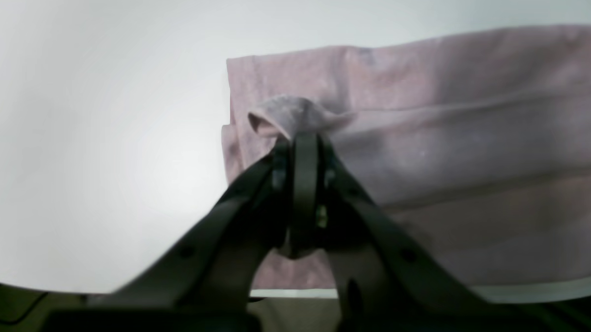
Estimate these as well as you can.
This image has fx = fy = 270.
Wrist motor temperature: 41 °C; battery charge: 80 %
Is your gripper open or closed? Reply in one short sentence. My gripper looks closed, with its fingers together on the fabric.
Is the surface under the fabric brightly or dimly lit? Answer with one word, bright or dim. Bright
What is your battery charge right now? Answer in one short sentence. My battery charge is 80 %.
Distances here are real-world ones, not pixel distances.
Kindly provide the distance between the spot at (x=221, y=134) and the spot at (x=561, y=191). They're about 8.4 inches apart.
Checking: how far is the spot at pixel (x=426, y=148) from my camera right now? The spot at pixel (x=426, y=148) sits about 6.2 inches away.
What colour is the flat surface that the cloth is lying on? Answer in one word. White
